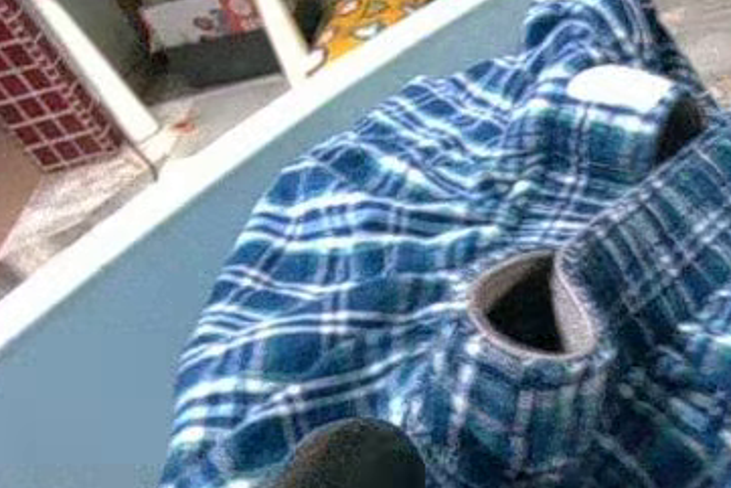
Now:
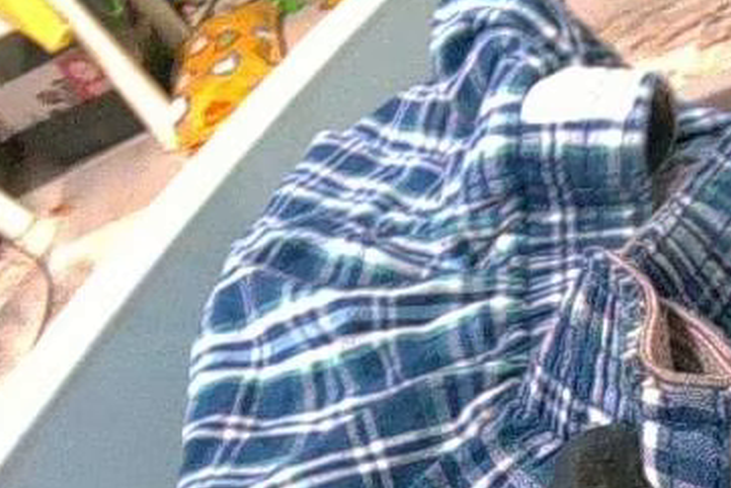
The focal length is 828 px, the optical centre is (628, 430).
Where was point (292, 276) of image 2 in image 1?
[343, 177]
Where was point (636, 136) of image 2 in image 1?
[652, 127]
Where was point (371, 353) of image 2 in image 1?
[378, 250]
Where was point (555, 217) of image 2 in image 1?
[569, 179]
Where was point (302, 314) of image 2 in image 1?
[335, 206]
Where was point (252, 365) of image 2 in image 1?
[284, 236]
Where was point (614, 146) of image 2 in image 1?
[631, 131]
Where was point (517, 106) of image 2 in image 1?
[565, 81]
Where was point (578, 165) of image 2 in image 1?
[598, 140]
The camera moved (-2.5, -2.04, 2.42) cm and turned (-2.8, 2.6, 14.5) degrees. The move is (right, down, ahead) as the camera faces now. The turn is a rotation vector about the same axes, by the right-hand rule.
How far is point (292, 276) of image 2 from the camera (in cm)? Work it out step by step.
Same point in image 1: (343, 177)
Lens distortion: small
With the camera's turn undone = (343, 177) rotated by (2.8, -2.6, -14.5) degrees = (235, 215)
Shift in y = 215 − 276 = -61 px
Pixels from centre = 215 − 430 = -215 px
Depth = (focal length × move down − pixels from centre × move ahead) ÷ shift = (828 × (-2.04) − (-215) × 2.42) ÷ (-61) = (-1689.12 − (-520.3)) ÷ (-61) = -1168.82 ÷ (-61) = 19.2 cm
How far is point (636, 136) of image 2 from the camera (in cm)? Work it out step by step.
Same point in image 1: (652, 127)
Lens distortion: small
With the camera's turn undone = (652, 127) rotated by (2.8, -2.6, -14.5) degrees = (531, 89)
Shift in x = 531 − 636 = -105 px
Pixels from centre = 531 − 628 = -97 px
Depth = (focal length × move right − pixels from centre × move ahead) ÷ shift = (828 × (-2.5) − (-97) × 2.42) ÷ (-105) = (-2070 − (-234.74)) ÷ (-105) = -1835.26 ÷ (-105) = 17.5 cm
